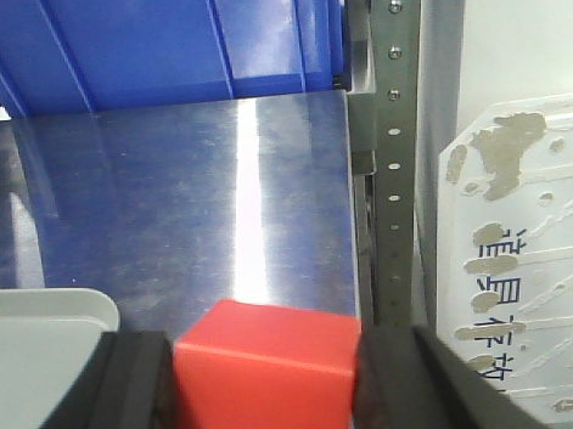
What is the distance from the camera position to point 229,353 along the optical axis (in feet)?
0.35

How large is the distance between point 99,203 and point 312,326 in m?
0.35

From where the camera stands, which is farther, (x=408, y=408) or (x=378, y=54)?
(x=378, y=54)

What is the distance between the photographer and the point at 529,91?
0.72m

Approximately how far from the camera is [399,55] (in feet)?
2.05

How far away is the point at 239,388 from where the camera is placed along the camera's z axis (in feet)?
0.35

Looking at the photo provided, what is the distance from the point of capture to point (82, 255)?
394mm

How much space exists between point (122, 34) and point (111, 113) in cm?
7.2

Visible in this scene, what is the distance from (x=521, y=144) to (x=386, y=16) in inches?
10.63

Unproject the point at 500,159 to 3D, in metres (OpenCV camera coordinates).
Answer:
(0.267, -0.069, 0.769)

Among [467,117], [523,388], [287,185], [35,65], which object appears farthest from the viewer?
[523,388]

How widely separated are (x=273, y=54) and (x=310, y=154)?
4.41 inches

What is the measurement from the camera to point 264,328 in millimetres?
118

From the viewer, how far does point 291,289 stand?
1.141 feet

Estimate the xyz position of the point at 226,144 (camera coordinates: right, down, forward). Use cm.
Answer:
(-4.7, -5.6, 47.2)

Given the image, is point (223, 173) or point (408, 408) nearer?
point (408, 408)

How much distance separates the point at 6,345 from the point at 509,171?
63.6 cm

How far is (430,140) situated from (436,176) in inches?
2.36

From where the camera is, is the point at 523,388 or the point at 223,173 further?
the point at 523,388

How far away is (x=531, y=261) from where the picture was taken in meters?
0.87

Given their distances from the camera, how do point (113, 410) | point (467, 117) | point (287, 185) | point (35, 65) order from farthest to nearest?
point (467, 117)
point (35, 65)
point (287, 185)
point (113, 410)

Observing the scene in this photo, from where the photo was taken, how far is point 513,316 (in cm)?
92.9

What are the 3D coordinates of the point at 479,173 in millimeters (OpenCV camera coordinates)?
(245, -53, 781)
